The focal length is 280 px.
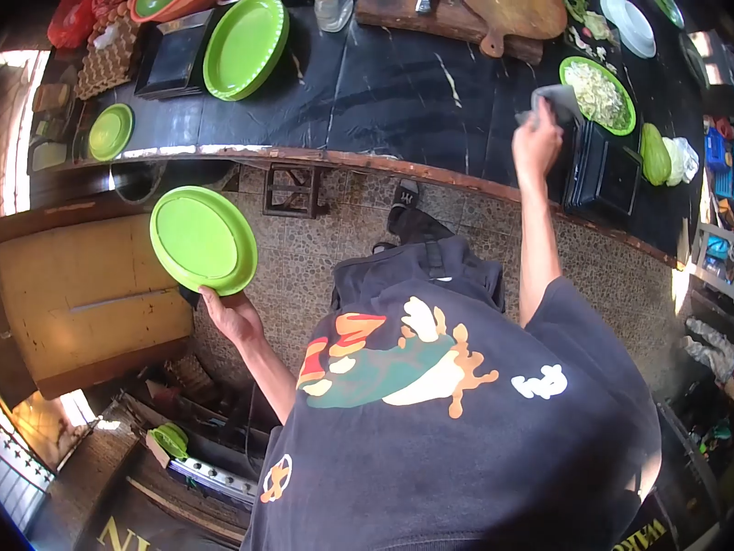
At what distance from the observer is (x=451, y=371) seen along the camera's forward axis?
0.758ft

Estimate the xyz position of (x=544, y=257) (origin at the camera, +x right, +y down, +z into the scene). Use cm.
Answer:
(25.5, -2.6, 34.6)

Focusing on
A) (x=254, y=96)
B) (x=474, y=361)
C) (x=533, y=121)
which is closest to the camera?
(x=474, y=361)

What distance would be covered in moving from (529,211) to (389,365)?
0.979ft

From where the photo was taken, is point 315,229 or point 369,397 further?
point 315,229

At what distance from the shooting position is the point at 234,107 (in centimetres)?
45.2

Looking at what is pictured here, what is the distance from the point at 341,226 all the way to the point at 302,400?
1127 millimetres

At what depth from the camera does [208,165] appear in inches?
50.44

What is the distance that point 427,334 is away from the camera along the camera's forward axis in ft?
0.99

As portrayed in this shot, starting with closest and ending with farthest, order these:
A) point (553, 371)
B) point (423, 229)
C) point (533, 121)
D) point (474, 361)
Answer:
point (553, 371) < point (474, 361) < point (533, 121) < point (423, 229)

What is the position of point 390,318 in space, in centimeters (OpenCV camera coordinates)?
(3.0, 5.5, 35.4)

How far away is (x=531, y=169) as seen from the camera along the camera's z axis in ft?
1.12

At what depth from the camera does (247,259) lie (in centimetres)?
42.4

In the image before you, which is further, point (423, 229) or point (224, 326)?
point (423, 229)

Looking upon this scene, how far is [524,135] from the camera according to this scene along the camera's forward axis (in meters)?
0.34

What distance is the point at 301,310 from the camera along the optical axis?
1.53 meters

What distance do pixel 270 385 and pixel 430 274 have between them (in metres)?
0.31

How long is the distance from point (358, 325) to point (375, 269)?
0.414ft

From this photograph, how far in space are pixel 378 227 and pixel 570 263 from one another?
112.4 cm

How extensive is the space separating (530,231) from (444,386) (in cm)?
27.6

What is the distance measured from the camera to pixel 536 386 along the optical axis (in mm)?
187

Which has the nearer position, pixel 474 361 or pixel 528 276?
pixel 474 361

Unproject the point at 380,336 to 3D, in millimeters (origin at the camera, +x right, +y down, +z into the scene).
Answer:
(15, 71, 325)
